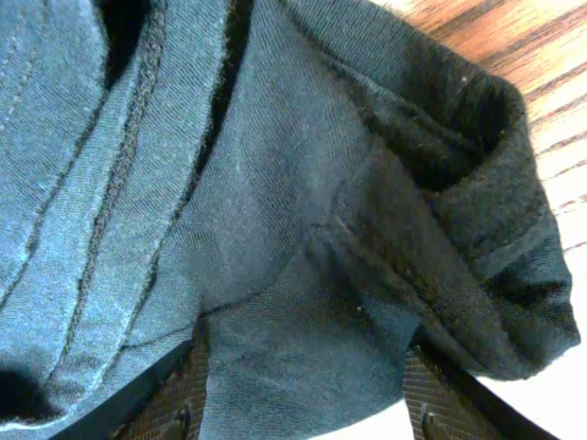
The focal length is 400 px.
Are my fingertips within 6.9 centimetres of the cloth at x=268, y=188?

Yep.

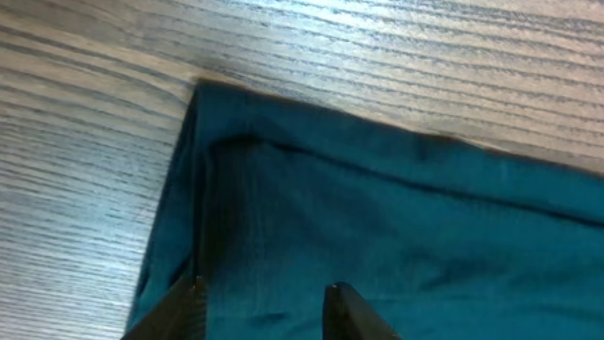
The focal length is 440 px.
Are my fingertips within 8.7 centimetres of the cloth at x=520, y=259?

Nope.

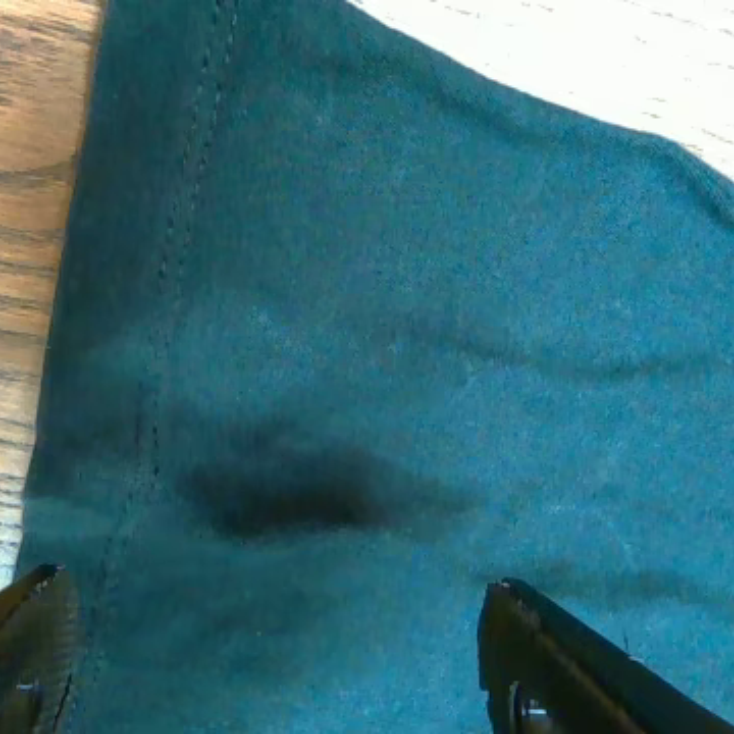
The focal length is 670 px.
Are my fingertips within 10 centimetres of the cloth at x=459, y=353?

Yep.

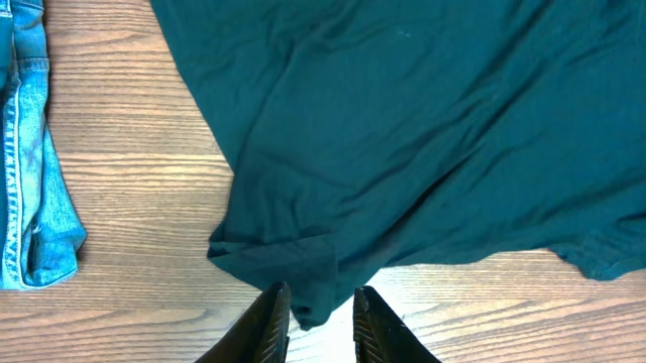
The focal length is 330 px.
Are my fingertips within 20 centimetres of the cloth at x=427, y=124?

Nope.

